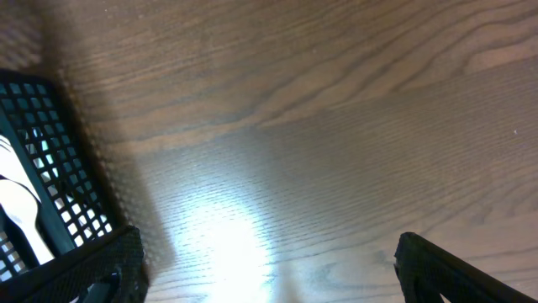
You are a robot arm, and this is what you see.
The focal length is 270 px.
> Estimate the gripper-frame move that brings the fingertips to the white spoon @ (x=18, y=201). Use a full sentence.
In the end effector's own frame, reaching the white spoon @ (x=18, y=201) takes a move of 0.264 m to the left, 0.097 m down and 0.164 m forward.
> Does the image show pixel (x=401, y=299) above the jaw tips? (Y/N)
N.
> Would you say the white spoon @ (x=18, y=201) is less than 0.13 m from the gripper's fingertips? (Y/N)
N
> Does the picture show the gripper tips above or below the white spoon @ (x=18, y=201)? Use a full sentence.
The gripper tips appear below the white spoon @ (x=18, y=201) in the picture.
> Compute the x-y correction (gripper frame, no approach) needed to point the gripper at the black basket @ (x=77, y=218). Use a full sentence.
The sideways and vertical offset from the gripper's axis to the black basket @ (x=77, y=218) is 0.174 m to the left and 0.088 m down.
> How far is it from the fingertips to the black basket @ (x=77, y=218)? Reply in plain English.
Straight-line range from the fingertips to the black basket @ (x=77, y=218): 0.232 m.
